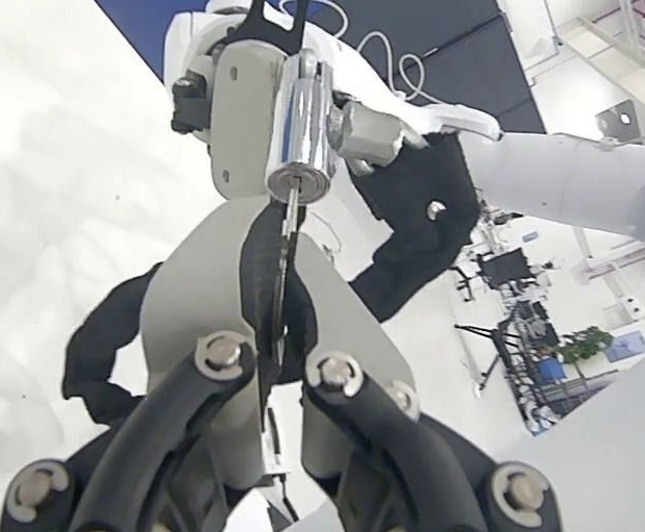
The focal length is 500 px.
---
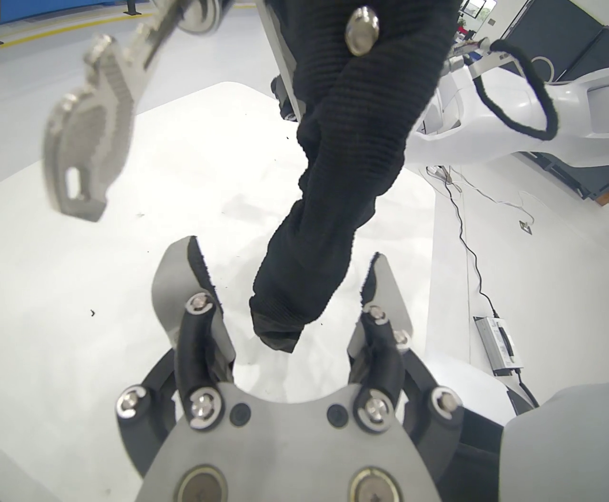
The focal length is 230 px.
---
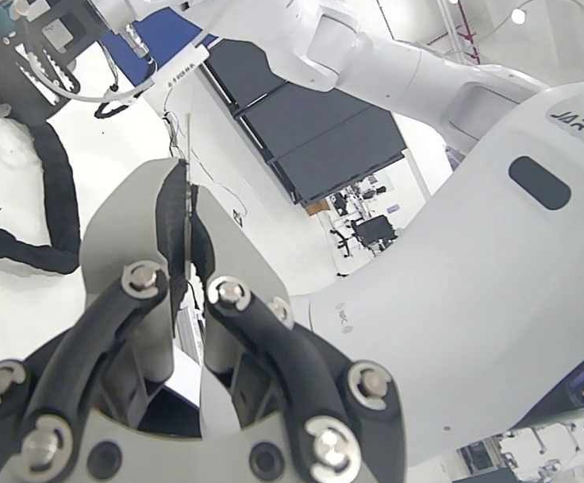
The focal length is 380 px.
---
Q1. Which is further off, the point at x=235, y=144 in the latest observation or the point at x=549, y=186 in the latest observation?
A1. the point at x=235, y=144 in the latest observation

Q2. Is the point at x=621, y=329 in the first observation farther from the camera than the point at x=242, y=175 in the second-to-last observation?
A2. yes

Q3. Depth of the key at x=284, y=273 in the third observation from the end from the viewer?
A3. around 12.0 cm

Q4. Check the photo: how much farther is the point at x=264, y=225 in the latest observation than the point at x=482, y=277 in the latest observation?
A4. around 332.3 cm

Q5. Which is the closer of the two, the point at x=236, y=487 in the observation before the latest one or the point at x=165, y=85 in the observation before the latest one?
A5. the point at x=236, y=487 in the observation before the latest one

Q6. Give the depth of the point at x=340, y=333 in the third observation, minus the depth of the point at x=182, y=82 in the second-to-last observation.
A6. -125.1 cm

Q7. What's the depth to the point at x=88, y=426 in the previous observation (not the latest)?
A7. around 17.1 cm

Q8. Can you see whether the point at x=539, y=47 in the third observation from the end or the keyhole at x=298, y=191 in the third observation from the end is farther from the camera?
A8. the point at x=539, y=47 in the third observation from the end

